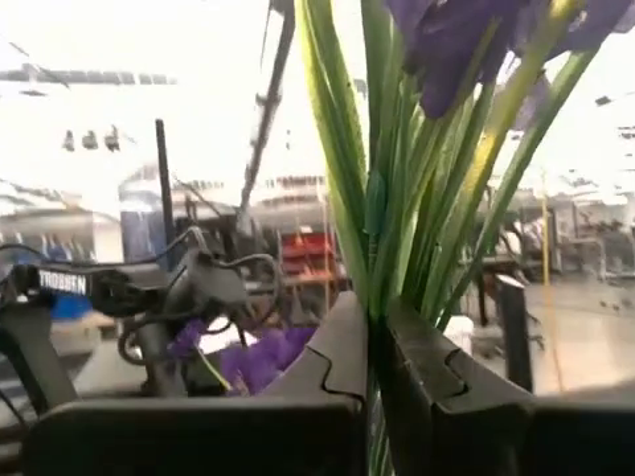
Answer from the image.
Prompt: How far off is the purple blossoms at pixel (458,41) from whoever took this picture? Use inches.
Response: Around 3.4 inches

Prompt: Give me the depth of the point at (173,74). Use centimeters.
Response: Around 331.2 centimeters

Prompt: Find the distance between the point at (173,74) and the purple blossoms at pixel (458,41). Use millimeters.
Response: Around 3627 millimeters

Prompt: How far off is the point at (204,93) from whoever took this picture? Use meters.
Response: Around 3.381 meters

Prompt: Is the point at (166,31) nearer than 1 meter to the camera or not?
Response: No

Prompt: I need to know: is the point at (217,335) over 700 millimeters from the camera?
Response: No

